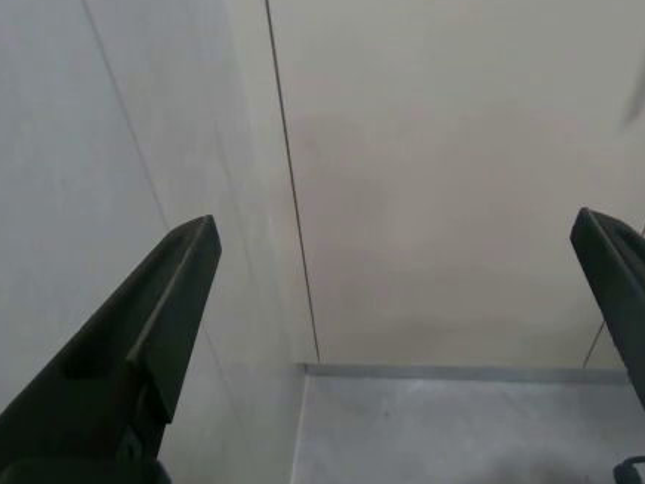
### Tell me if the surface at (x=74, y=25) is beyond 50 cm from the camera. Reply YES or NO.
NO.

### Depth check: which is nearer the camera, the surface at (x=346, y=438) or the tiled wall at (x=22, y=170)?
The tiled wall at (x=22, y=170), I think.

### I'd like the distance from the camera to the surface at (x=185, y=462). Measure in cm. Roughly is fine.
Estimated at 34 cm.

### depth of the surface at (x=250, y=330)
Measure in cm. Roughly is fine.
Somewhere near 48 cm.

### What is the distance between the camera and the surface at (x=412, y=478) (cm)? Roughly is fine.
Roughly 71 cm from the viewpoint.

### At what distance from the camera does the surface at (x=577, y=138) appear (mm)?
It's 462 mm away.

